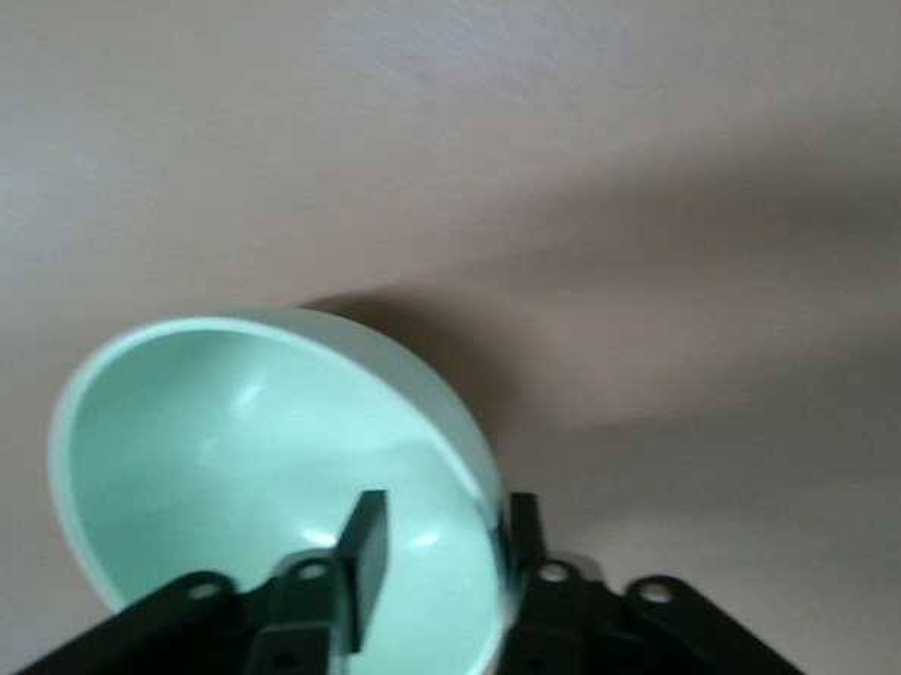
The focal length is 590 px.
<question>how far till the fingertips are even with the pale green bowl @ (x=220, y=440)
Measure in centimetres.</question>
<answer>2.8</answer>
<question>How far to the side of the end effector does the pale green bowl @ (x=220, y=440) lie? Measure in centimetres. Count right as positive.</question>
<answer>-7.6</answer>
